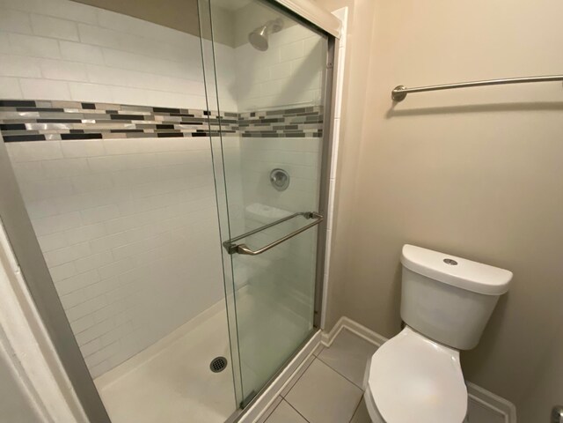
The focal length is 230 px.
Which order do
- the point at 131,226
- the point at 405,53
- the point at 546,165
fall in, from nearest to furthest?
1. the point at 546,165
2. the point at 405,53
3. the point at 131,226

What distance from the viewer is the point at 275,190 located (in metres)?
1.35

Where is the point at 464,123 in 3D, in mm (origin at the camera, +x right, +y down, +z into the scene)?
(813, -388, 1022)

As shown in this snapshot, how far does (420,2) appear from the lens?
101 centimetres

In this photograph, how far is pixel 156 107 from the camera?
1.32 meters

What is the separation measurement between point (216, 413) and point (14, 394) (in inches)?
45.0

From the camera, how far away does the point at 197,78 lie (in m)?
1.46

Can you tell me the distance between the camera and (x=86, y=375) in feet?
1.78

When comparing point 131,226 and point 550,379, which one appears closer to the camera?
point 550,379

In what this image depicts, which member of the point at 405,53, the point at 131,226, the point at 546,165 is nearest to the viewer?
the point at 546,165

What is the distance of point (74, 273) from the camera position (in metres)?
1.17

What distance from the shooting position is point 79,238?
1164mm

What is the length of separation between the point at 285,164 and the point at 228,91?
0.48 m

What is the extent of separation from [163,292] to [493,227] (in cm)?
188

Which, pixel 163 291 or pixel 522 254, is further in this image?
pixel 163 291

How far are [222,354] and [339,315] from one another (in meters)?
0.86

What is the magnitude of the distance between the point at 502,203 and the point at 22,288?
5.06 ft

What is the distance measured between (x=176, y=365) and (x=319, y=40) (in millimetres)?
2017

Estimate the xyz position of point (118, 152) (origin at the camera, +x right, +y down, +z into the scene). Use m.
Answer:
(-0.86, -0.31, 1.21)

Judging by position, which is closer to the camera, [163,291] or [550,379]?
[550,379]

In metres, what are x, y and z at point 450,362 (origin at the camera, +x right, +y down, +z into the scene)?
(0.75, 0.66, 1.02)

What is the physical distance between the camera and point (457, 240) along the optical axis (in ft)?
3.75

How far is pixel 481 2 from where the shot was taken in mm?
899
